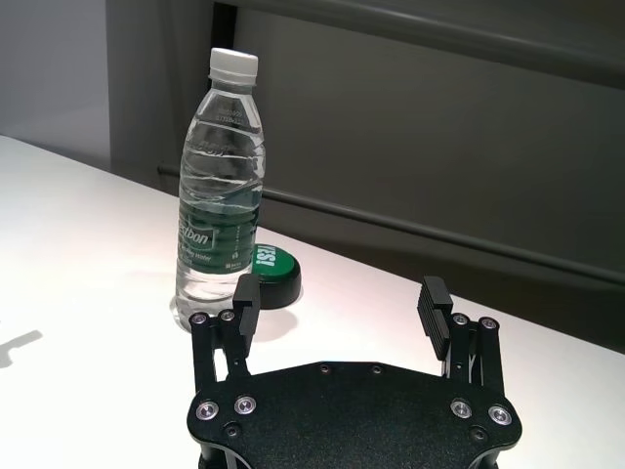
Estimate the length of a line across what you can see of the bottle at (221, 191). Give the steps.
Actual span: about 6.1 cm
Opposite edges: (178, 186), (261, 196)
Span in the image = sqrt((261 - 178)^2 + (196 - 186)^2) = 84 px
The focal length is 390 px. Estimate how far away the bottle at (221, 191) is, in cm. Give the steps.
Distance from the camera = focal length * actual span / span in the image = 390 * 6.1 / 84 = 28.3 cm
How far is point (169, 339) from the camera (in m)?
0.321
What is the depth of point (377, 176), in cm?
91.7
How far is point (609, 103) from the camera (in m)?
0.758
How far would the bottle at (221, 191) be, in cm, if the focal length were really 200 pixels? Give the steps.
Distance from the camera = focal length * actual span / span in the image = 200 * 6.1 / 84 = 14.5 cm
